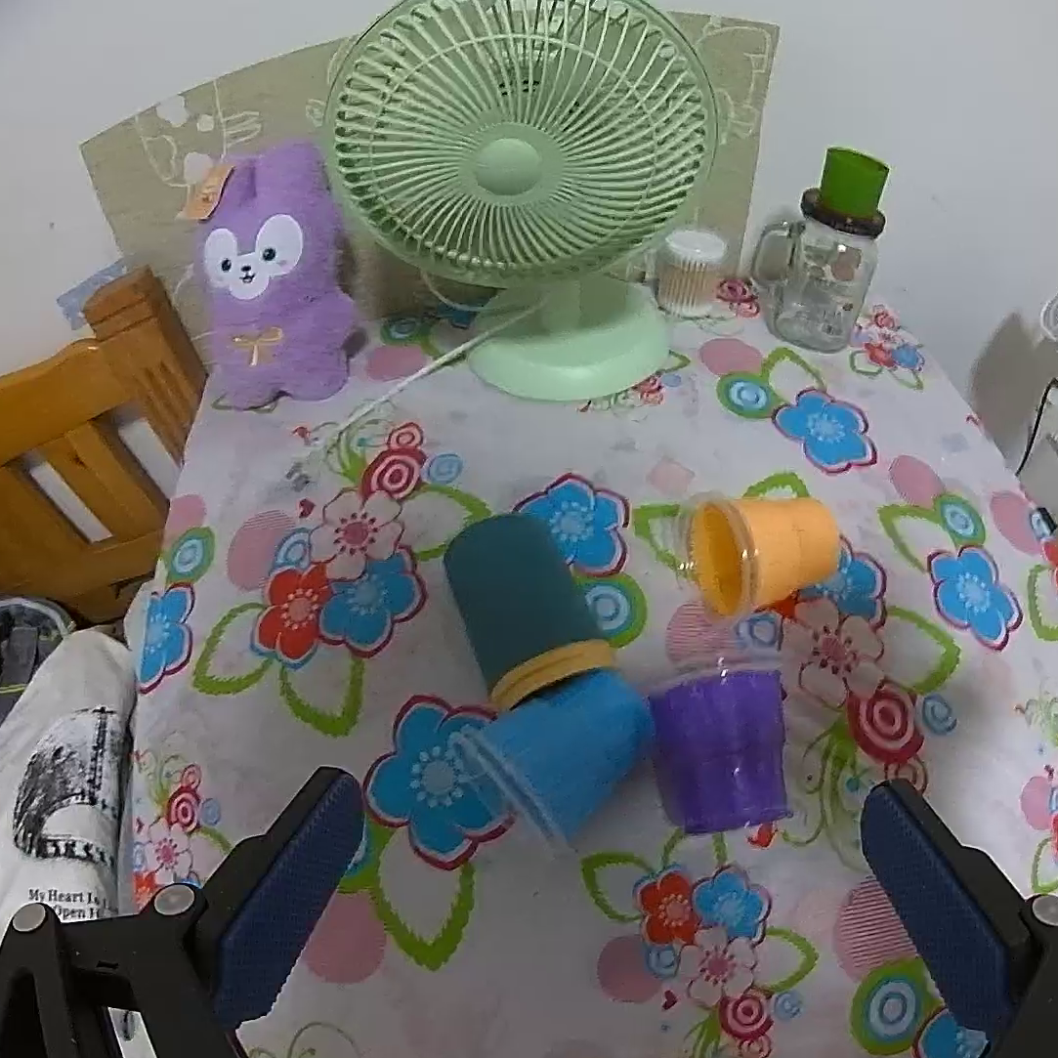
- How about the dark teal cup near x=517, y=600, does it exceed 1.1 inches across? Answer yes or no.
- yes
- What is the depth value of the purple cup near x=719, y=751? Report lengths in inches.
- approximately 10 inches
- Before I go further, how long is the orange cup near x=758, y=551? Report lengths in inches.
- approximately 4 inches
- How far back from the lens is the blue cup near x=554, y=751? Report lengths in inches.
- approximately 10 inches
